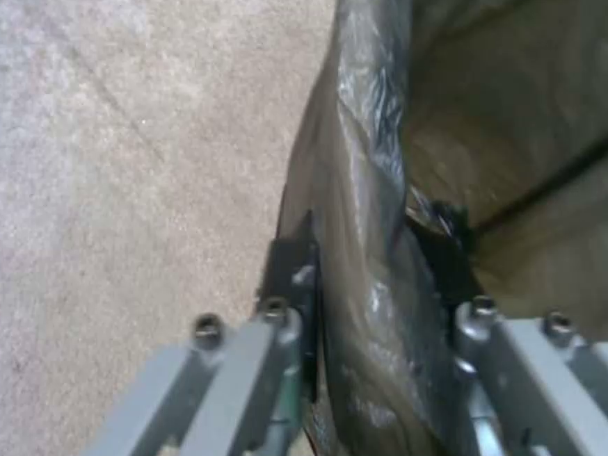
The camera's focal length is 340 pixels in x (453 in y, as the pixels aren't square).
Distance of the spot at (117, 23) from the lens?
Estimated at 315 millimetres.

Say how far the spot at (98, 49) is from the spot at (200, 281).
They're about 187 millimetres apart.

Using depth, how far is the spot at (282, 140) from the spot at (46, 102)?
It comes to 215 millimetres.

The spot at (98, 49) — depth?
Depth: 319 millimetres.

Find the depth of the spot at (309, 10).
355 millimetres from the camera.

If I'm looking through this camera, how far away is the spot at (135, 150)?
318 millimetres.

